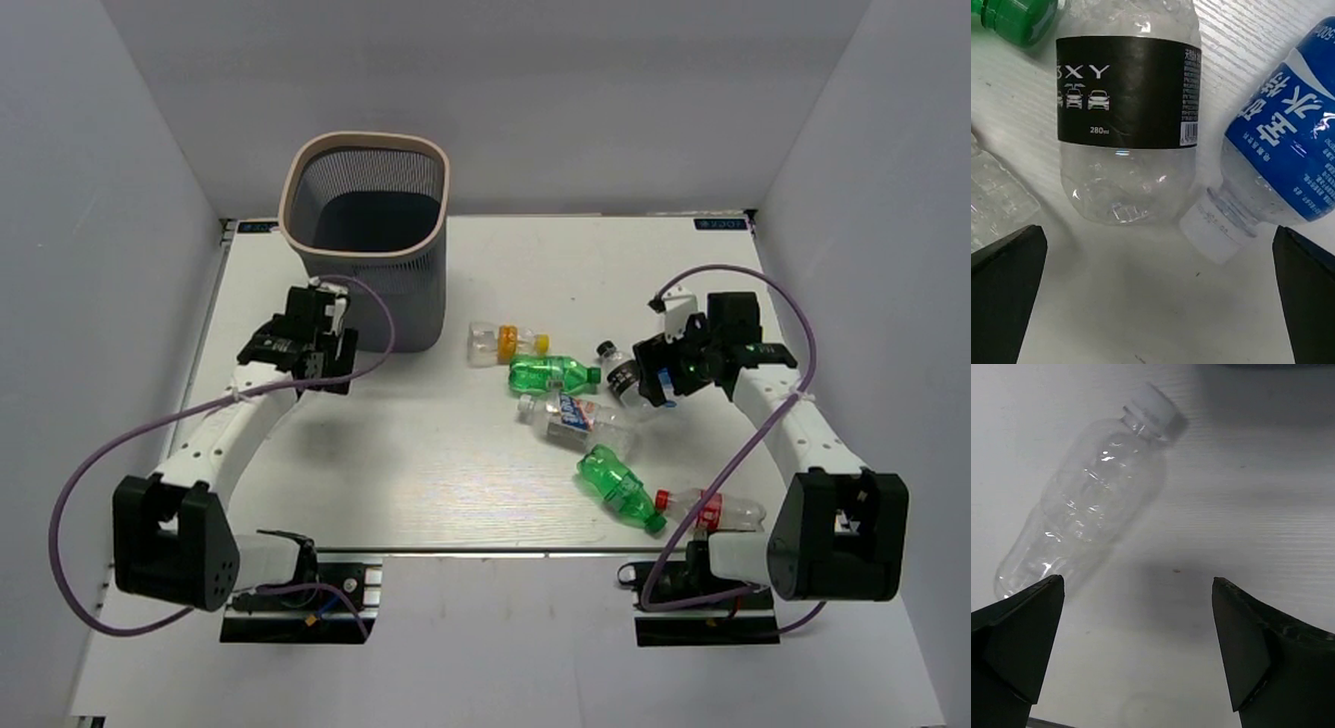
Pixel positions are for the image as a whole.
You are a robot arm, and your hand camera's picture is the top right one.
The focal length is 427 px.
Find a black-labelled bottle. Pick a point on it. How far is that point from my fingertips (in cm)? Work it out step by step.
Where the fingertips would meet: at (1158, 236), depth ≈ 14.9 cm
Black-labelled bottle: at (1128, 96), depth ≈ 16.4 cm
Ahead = object depth - fingertip depth = 16.4 - 14.9 = 1.5 cm
Right of the fingertips ≈ -1.2 cm
Down from the fingertips ≈ -5.2 cm
Distance = √(ahead² + right² + down²) = √(1.5² + (-1.2)² + (-5.2)²) = 5.5 cm
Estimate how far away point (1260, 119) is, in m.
0.176
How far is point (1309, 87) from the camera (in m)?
0.168
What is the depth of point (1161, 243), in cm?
24.0
